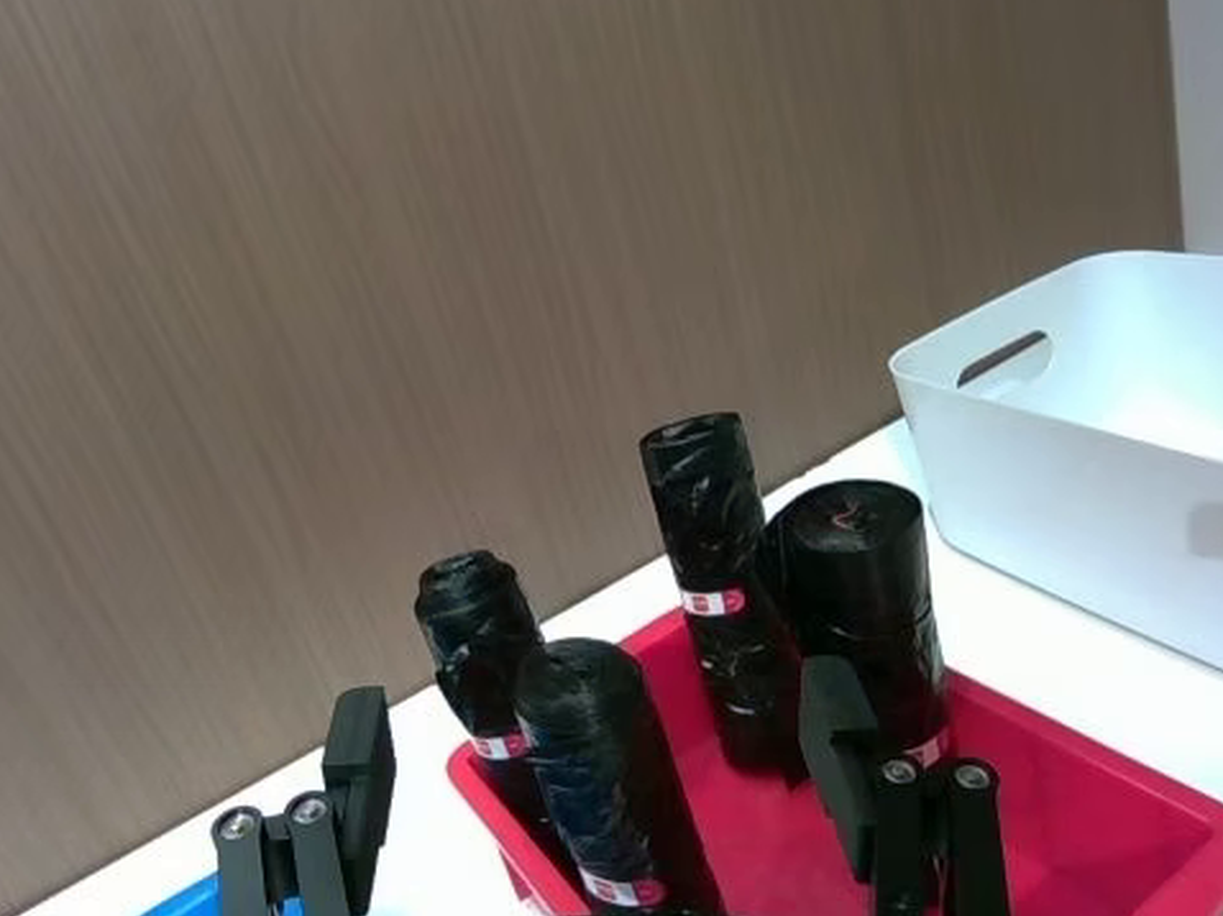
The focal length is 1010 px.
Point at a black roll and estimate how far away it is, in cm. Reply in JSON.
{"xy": [610, 784], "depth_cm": 29.7}
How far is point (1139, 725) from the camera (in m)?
0.428
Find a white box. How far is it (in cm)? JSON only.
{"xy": [1155, 459], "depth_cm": 41.5}
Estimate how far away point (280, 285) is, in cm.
53.1
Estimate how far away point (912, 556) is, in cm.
32.9
